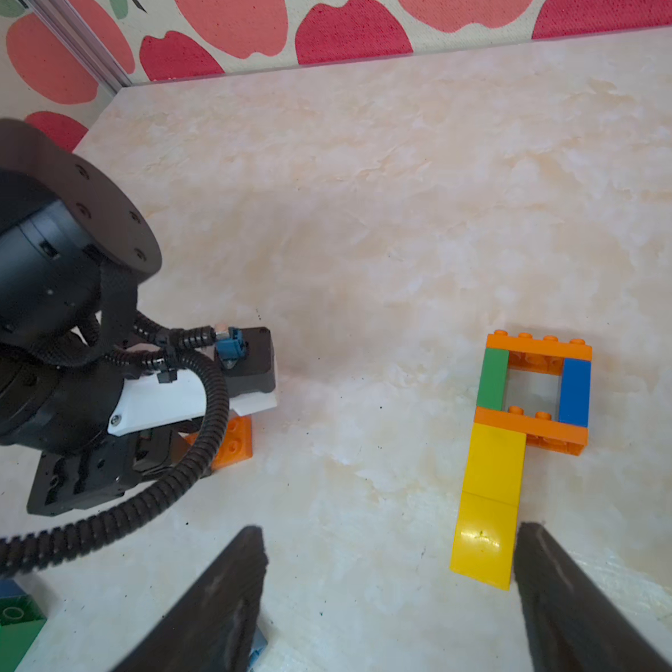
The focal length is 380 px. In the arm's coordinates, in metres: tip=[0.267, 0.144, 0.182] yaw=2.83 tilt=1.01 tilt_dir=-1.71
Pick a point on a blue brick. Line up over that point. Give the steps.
Blue brick: at (576, 392)
Spot straight below the gripper: (456, 560)
Error right in the image ≈ 0.080 m
Error up in the image ≈ 0.082 m
Image right, in the arm's axes = (cos(yaw), sin(yaw)) = (cos(2.83), sin(2.83)) = (-0.952, 0.307)
Image up, in the arm's axes = (-sin(yaw), cos(yaw)) = (-0.307, -0.952)
Move = error right × image right + error up × image up = 0.080 × (-0.952, 0.307) + 0.082 × (-0.307, -0.952) = (-0.101, -0.054) m
Target = tip + move = (0.267, 0.144) + (-0.101, -0.054) = (0.166, 0.090) m
Distance to move = √((-0.101)² + (-0.054)²) = 0.115 m
Already lined up (within 0.02 m)? 0.115 ≥ 0.02, so no
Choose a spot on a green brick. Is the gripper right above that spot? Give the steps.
Green brick: at (493, 379)
Spot straight below the gripper: (456, 560)
Error right in the image ≈ 0.033 m
Error up in the image ≈ 0.096 m
Image right, in the arm's axes = (cos(yaw), sin(yaw)) = (cos(2.83), sin(2.83)) = (-0.952, 0.307)
Image up, in the arm's axes = (-sin(yaw), cos(yaw)) = (-0.307, -0.952)
Move = error right × image right + error up × image up = 0.033 × (-0.952, 0.307) + 0.096 × (-0.307, -0.952) = (-0.061, -0.081) m
Target = tip + move = (0.267, 0.144) + (-0.061, -0.081) = (0.206, 0.063) m
Distance to move = √((-0.061)² + (-0.081)²) = 0.101 m
Lined up (within 0.02 m)? 0.101 ≥ 0.02, so no
